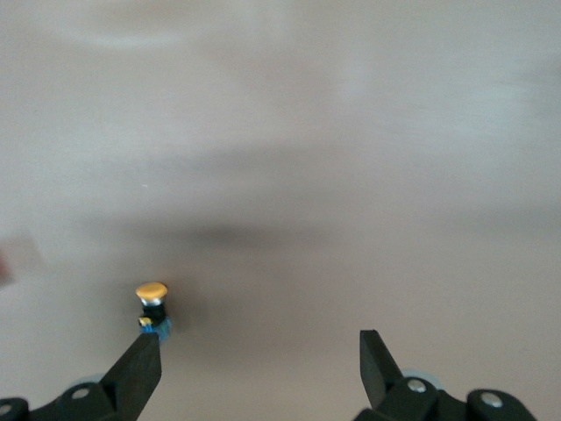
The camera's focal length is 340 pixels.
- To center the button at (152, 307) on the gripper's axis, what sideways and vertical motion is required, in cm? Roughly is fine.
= left 17, then down 11
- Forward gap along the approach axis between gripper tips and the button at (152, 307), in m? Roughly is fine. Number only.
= 0.30
